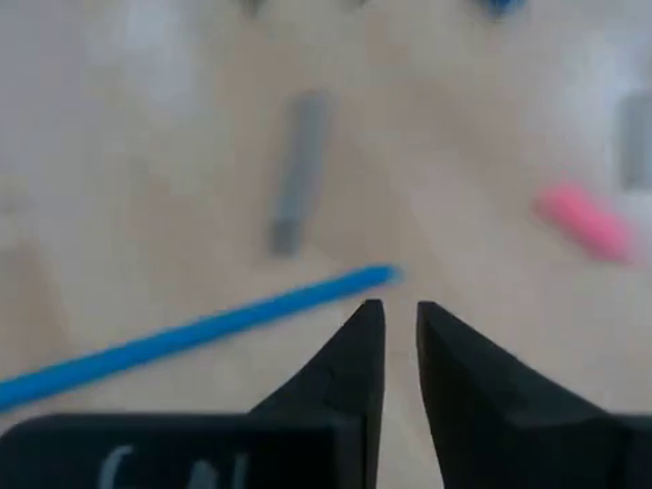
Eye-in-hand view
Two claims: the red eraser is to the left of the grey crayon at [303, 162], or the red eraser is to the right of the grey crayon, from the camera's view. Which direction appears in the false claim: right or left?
left
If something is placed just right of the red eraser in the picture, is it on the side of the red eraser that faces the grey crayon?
no
